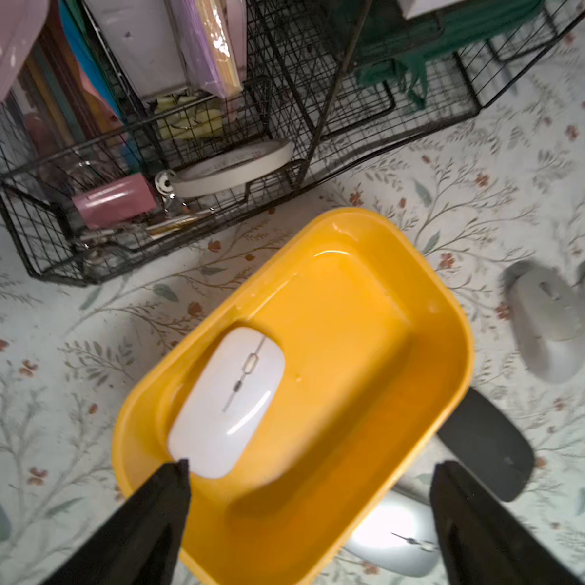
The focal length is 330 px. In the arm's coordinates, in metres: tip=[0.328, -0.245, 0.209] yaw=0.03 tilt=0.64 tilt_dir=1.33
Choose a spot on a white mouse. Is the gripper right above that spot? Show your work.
White mouse: at (227, 400)
Where the gripper would land: (263, 394)
Offset right in the picture ≈ -0.026 m
Offset up in the picture ≈ -0.003 m
Picture right, in the arm's axes = (cos(yaw), sin(yaw)) = (cos(0.03), sin(0.03)) = (1.000, 0.030)
Picture up, in the arm's axes = (-sin(yaw), cos(yaw)) = (-0.030, 1.000)
Move = offset right × picture right + offset up × picture up = -0.026 × (1.000, 0.030) + (-0.003) × (-0.030, 1.000) = (-0.026, -0.004) m
New position = tip + move = (0.328, -0.245) + (-0.026, -0.004) = (0.302, -0.249) m
Length of the move = √((-0.026)² + (-0.004)²) = 0.026 m
Lined up (within 0.02 m)? 0.026 ≥ 0.02, so no
